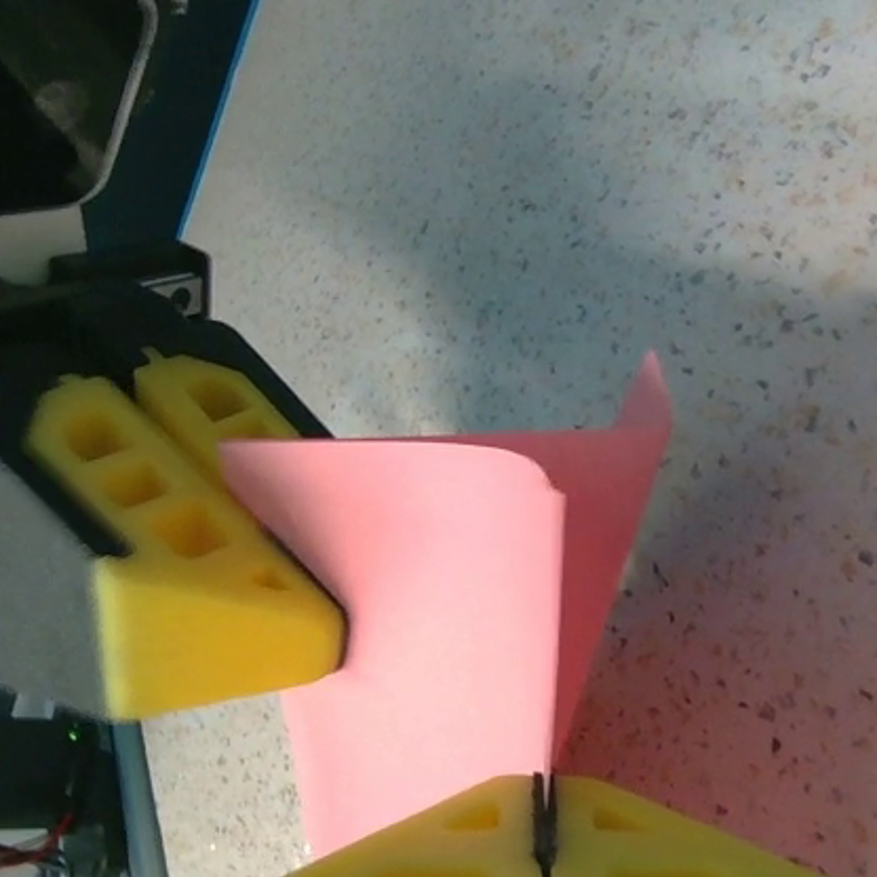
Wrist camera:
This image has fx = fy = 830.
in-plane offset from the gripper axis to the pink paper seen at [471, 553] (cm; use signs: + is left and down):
1.2, -1.1
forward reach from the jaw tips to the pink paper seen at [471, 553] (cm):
4.3
